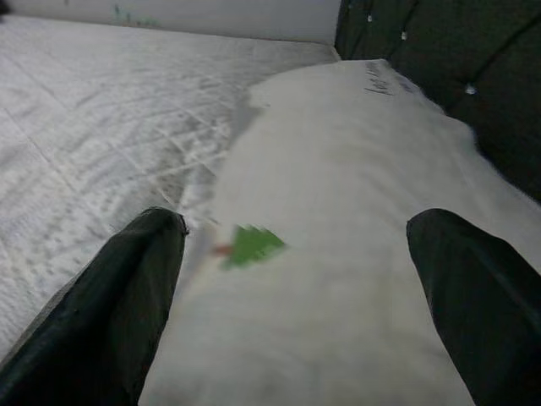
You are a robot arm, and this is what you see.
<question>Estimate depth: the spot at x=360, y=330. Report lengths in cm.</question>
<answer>20.5</answer>
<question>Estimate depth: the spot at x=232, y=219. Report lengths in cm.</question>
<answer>28.9</answer>
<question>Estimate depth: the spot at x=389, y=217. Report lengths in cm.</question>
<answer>24.8</answer>
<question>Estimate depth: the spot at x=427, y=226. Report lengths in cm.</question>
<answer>9.5</answer>
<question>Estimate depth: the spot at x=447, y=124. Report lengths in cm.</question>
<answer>37.0</answer>
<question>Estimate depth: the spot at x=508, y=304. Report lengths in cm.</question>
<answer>6.4</answer>
